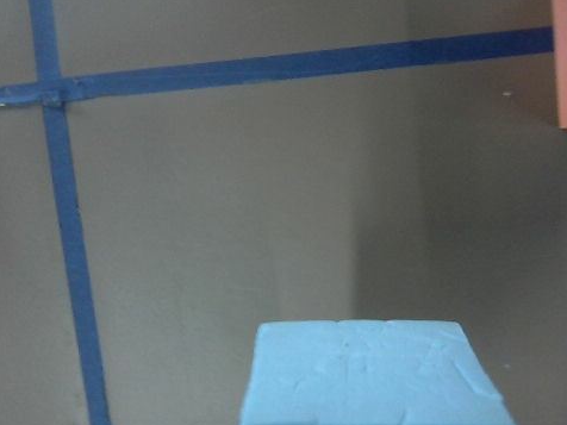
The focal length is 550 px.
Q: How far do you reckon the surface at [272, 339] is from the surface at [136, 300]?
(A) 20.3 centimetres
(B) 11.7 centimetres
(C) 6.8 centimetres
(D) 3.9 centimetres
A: B
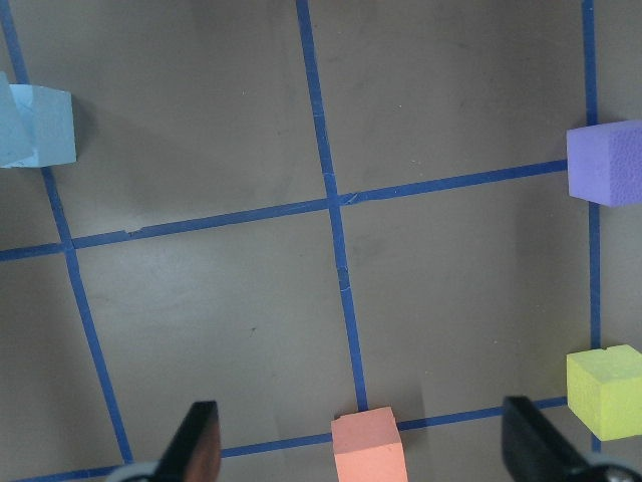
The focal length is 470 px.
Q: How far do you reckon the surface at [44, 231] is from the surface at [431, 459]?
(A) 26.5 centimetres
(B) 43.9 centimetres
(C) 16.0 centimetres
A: B
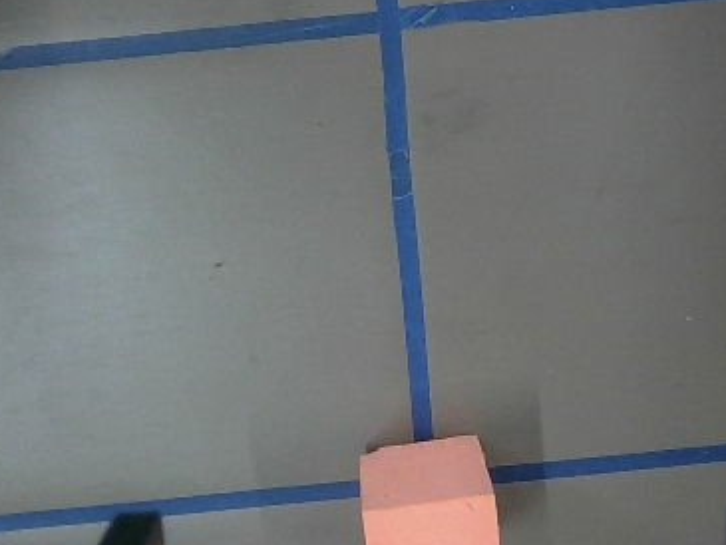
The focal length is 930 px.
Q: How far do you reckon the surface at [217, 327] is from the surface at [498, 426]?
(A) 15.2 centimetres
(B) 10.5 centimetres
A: A
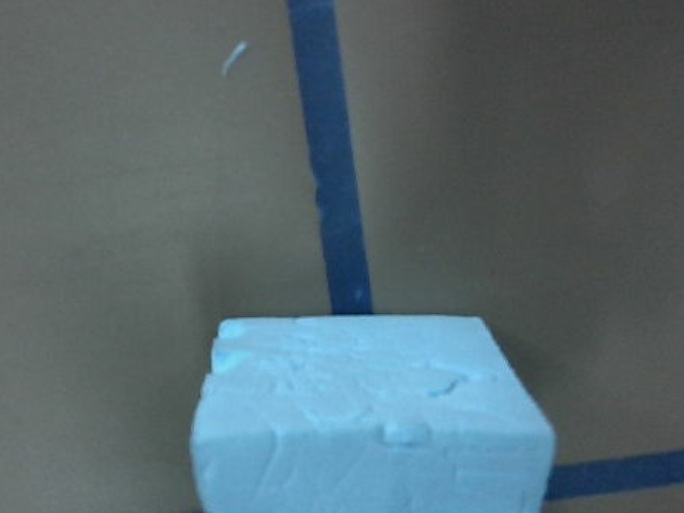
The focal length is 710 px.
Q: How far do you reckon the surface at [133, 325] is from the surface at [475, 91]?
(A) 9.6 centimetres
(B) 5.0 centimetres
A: A
